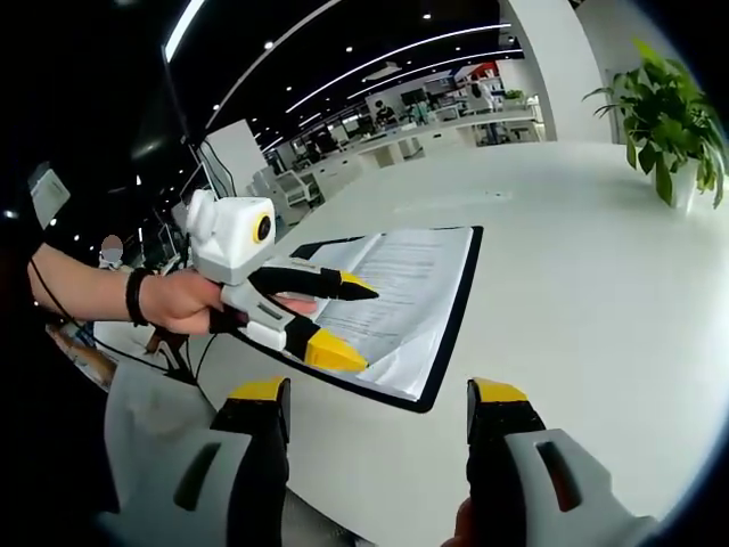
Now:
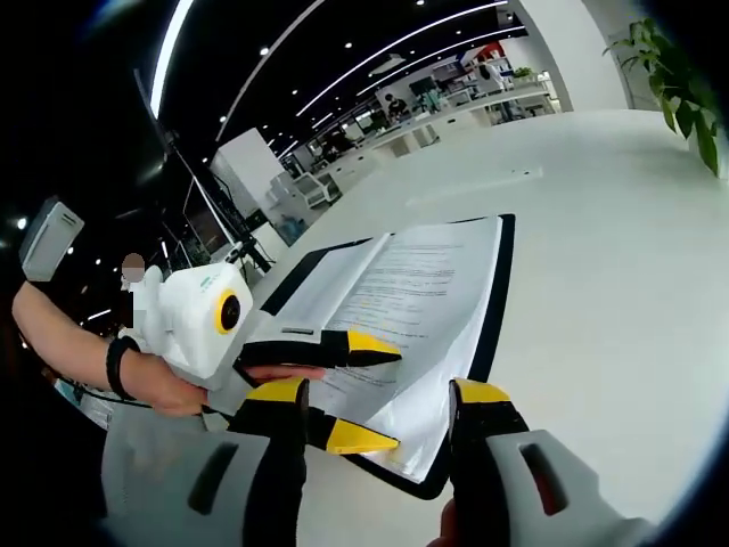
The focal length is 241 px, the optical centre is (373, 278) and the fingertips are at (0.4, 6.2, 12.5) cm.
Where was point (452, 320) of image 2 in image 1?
[432, 297]
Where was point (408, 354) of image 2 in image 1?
[396, 316]
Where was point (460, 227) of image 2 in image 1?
[439, 232]
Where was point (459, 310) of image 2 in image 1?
[437, 292]
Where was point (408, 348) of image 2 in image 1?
[397, 311]
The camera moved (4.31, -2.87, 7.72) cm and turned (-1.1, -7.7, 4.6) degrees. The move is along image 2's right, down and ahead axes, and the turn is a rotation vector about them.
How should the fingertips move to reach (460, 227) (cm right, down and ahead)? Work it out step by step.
In image 1: (439, 232)
Lens distortion: too large to triangulate
Depth by eye ~ 30.4 cm
Right of the camera ~ 11.7 cm
Down from the camera ~ -6.9 cm
Offset = (right, down, depth) - fingertips = (11.7, -6.9, 30.4) - (0.4, 6.2, 12.5) = (11.3, -13.1, 17.9) cm
Would closing now pinch that exact spot? no
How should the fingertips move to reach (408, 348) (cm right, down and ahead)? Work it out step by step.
In image 1: (397, 311)
Lens distortion: small
Corrected for the turn = (397, 311) rotated by (1.1, 7.7, -4.6) degrees = (433, 304)
Shift in y = 304 - 348 = -44 px
Pixels from centre = 304 - 278 = 26 px
Depth = (focal length * move down - pixels from centre * move ahead) / shift = (241 * (-2.87) - 26 * 7.72) / (-44) = (-691.67 - 200.72) / (-44) = -892.39 / (-44) = 20.3 cm
Right of the camera ~ 3.0 cm
Down from the camera ~ 6.1 cm
Offset = (right, down, depth) - fingertips = (3.0, 6.1, 20.3) - (0.4, 6.2, 12.5) = (2.6, -0.1, 7.8) cm
Would closing now pinch that exact spot? no
